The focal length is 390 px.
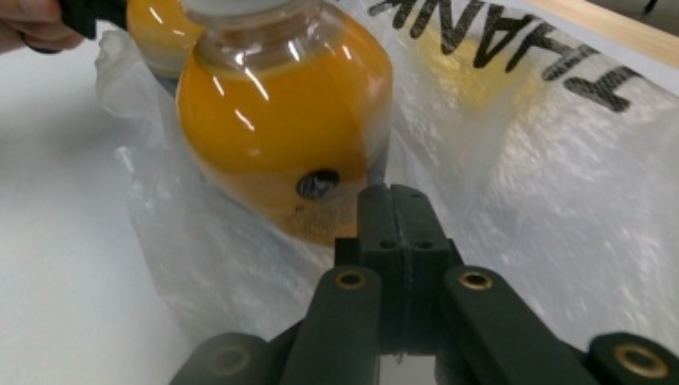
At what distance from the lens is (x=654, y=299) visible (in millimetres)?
174

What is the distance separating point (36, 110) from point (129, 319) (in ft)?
0.76

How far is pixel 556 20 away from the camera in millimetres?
323

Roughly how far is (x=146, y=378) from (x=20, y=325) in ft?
0.28

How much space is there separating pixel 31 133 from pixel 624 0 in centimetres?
186.8

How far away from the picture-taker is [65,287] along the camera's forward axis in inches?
8.74

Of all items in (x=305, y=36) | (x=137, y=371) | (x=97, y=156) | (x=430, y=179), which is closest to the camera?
(x=305, y=36)

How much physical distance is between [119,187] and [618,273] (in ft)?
0.97

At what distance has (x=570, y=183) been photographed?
0.22m

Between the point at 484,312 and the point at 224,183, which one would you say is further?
the point at 224,183

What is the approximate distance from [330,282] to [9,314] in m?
0.23

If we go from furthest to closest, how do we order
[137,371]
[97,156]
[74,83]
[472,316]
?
[74,83], [97,156], [137,371], [472,316]

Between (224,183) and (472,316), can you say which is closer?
(472,316)

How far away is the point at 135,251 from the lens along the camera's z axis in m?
0.23

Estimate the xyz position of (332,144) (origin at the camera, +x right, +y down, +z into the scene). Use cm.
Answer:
(-0.2, -1.1, 8.9)

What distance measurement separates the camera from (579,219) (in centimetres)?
20.4

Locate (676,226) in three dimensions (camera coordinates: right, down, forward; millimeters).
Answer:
(173, 17, 192)

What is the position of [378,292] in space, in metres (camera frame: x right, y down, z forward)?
(0.007, 0.017, 0.068)

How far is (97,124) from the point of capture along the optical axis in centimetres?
30.6

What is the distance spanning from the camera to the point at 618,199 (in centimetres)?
20.6

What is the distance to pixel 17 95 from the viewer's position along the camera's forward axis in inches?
13.60

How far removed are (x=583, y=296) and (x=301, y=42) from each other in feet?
0.59
